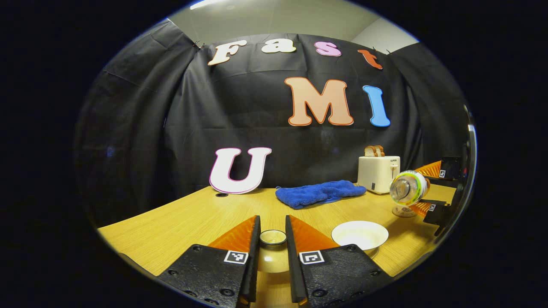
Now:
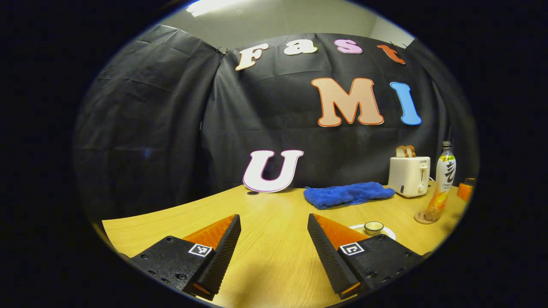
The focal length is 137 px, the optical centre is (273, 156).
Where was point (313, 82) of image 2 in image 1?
[287, 81]
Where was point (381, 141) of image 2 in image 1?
[350, 141]
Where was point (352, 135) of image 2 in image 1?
[322, 135]
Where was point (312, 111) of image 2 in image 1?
[282, 109]
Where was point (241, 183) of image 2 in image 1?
[208, 184]
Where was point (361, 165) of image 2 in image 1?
[330, 164]
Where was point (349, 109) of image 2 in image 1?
[320, 109]
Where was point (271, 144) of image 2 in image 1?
[238, 143]
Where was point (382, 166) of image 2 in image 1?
[350, 165]
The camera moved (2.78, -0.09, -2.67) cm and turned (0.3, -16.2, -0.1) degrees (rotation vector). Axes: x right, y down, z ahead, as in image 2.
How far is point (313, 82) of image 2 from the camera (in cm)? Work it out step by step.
In image 1: (287, 81)
Lens distortion: too large to triangulate
Depth: about 59.3 cm
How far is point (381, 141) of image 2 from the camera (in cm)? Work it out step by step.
In image 1: (350, 141)
Lens distortion: too large to triangulate
Depth: about 51.0 cm
